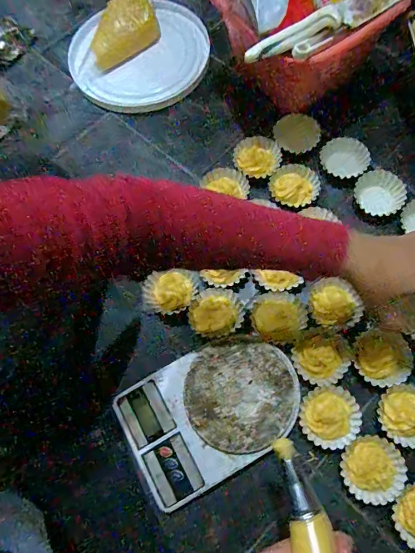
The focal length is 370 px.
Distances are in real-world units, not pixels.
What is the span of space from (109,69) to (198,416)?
0.622 meters

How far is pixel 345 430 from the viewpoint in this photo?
0.430 m

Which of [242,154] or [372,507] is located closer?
[372,507]

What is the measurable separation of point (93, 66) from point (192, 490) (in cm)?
70.4

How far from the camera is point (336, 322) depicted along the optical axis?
1.557ft

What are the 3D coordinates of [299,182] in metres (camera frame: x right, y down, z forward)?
(0.138, -0.139, 0.560)

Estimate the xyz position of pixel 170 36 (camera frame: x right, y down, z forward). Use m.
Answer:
(-0.064, -0.424, 0.707)

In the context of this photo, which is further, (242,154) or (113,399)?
(242,154)

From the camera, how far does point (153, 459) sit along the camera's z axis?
44.4 centimetres

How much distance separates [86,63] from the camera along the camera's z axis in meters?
0.699

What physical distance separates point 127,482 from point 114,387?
4.48 inches

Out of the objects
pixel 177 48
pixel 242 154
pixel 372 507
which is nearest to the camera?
pixel 372 507

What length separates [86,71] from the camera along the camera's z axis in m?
0.702

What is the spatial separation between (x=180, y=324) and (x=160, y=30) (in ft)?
1.739

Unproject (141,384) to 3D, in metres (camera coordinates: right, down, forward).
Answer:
(-0.084, 0.139, 0.473)

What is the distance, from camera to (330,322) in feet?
1.562

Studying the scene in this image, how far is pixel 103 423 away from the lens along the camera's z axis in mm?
459

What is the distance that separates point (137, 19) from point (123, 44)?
4.5 centimetres

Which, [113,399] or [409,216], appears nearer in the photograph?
[113,399]

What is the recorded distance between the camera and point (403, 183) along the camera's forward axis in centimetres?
54.3

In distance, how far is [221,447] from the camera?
0.422 metres

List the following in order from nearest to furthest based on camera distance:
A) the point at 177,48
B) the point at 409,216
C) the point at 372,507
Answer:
the point at 372,507 → the point at 409,216 → the point at 177,48

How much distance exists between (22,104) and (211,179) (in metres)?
0.346
